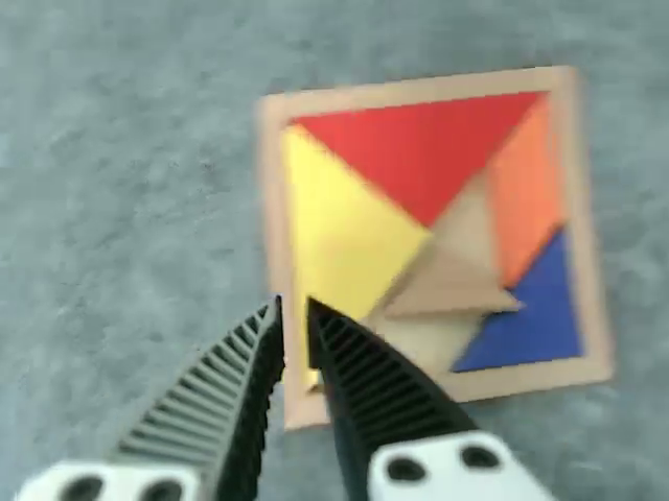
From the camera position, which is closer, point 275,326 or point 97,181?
point 275,326

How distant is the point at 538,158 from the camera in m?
0.179

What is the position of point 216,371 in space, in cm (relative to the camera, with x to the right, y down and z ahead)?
(-2.4, 2.5, 9.8)

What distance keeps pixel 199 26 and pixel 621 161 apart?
178mm

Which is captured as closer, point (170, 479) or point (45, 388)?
point (170, 479)

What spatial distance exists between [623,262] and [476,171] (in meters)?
0.069

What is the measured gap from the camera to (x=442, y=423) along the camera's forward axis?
3.30 inches

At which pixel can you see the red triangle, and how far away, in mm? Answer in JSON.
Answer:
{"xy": [418, 146], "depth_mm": 178}

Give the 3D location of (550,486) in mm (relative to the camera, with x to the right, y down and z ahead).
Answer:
(81, 87, 176)

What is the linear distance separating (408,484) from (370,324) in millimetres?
107

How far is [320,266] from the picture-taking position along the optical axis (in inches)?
6.80

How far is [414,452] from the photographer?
74mm

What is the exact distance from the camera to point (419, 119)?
179mm

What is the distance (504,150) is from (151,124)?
13.8cm

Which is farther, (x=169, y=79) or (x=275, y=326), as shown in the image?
(x=169, y=79)

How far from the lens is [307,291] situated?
17.2 cm

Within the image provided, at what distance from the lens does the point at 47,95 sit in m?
0.188

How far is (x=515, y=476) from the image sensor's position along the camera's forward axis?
0.071 metres
